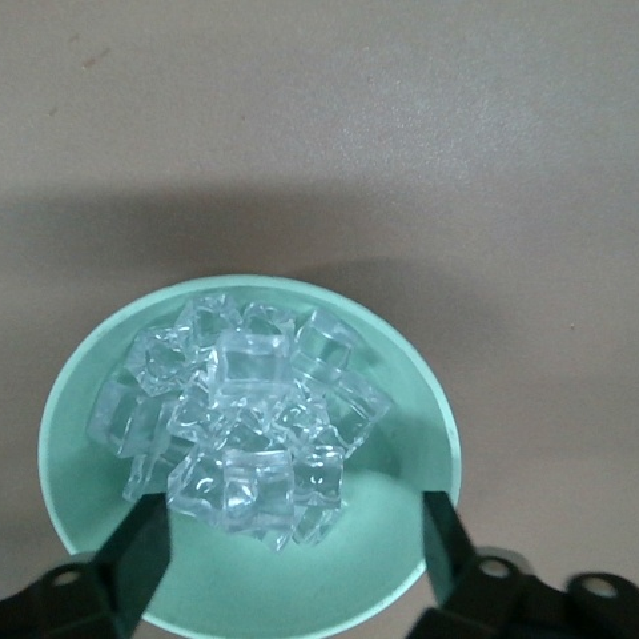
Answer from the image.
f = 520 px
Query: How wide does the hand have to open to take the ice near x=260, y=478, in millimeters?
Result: 25 mm.
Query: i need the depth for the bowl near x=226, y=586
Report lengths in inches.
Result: 7.8 in.
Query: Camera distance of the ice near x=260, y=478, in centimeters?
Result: 19.4 cm.
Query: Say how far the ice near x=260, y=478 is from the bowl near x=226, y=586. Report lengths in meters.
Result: 0.045 m.
